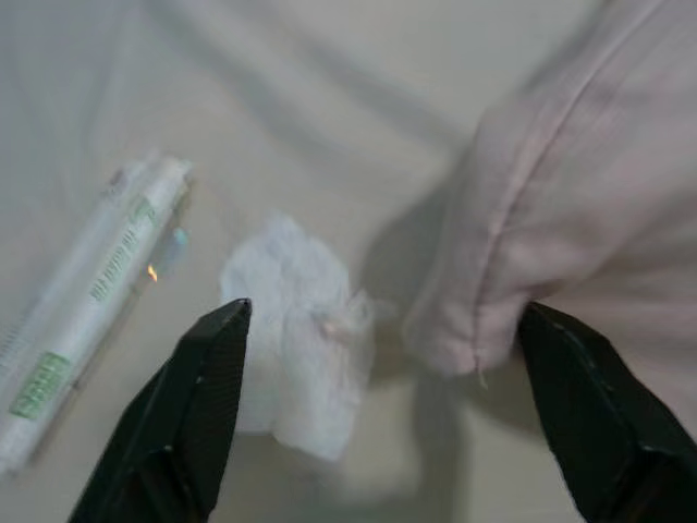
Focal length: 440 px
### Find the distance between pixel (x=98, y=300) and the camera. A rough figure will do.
18cm

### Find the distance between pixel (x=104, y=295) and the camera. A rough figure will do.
18cm

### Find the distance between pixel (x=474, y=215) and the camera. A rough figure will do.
9cm

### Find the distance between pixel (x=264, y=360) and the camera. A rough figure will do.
16cm

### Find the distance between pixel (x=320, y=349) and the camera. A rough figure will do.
16cm

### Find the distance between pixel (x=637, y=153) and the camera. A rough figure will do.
8cm

